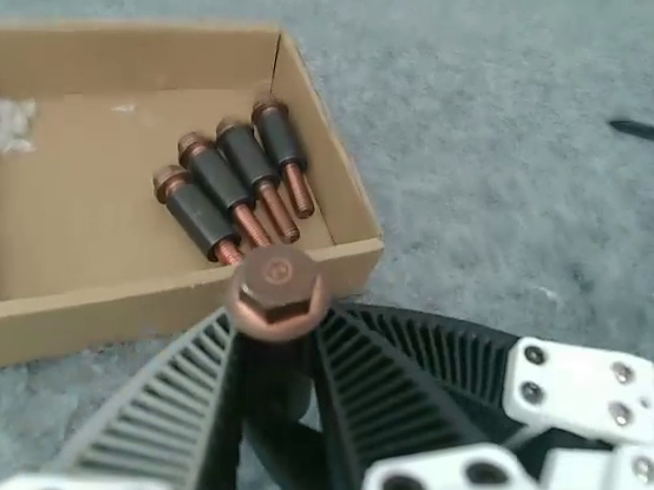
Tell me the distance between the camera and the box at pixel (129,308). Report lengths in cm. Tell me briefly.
About 20.0 cm from the camera.
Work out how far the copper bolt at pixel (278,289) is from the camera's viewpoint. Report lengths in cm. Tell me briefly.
Roughly 10.9 cm from the viewpoint.
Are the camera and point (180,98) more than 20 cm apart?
Yes.
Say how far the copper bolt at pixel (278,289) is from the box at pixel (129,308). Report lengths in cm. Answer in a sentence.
They're about 11.3 cm apart.
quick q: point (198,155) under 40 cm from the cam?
Yes.
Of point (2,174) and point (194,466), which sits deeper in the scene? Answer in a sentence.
Point (2,174) sits farther back.
